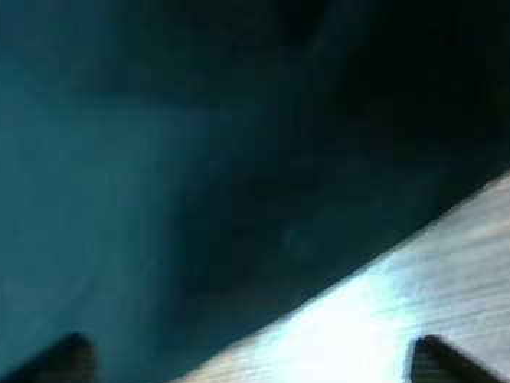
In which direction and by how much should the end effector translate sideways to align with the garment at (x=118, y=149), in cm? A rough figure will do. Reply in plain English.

4 cm to the left to line up with the garment at (x=118, y=149).

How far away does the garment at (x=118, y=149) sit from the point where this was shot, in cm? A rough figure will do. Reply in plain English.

Its depth is about 13 cm.

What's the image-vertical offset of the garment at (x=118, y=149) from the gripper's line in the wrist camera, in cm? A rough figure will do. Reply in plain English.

The garment at (x=118, y=149) is 3 cm up.

